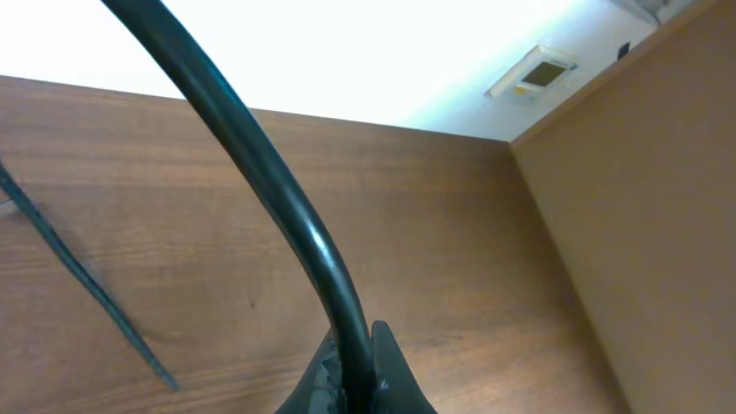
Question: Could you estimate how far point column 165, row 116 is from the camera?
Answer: The depth is 0.533 meters.

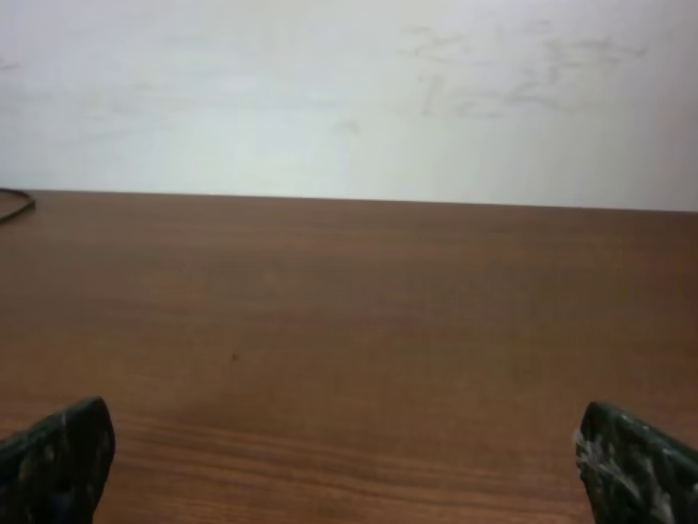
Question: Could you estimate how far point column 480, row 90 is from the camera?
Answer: The depth is 0.541 meters.

